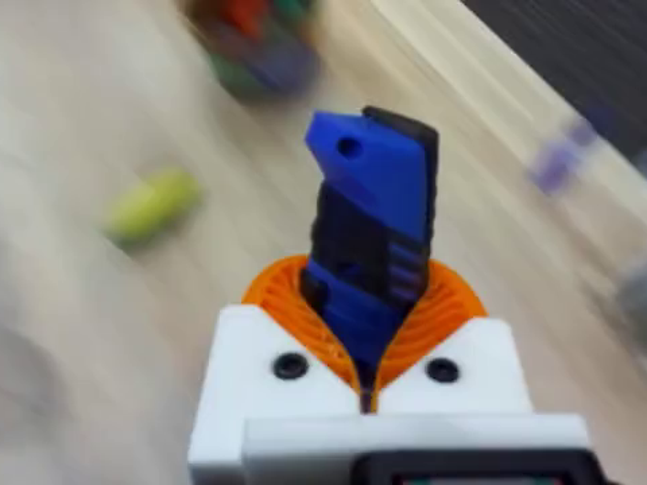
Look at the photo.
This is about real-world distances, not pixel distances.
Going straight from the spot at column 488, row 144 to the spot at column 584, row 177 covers 9.9 centimetres.
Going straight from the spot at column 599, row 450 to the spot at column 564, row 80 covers 145.5 centimetres.
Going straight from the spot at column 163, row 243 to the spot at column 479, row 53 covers 40.1 centimetres.
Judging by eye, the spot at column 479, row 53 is 55.2 centimetres from the camera.
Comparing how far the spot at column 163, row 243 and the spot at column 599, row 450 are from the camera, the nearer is the spot at column 599, row 450.
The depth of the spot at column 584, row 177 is 47.7 centimetres.
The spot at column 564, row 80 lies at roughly 153.4 centimetres from the camera.
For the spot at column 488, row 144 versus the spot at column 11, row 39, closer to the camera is the spot at column 488, row 144.
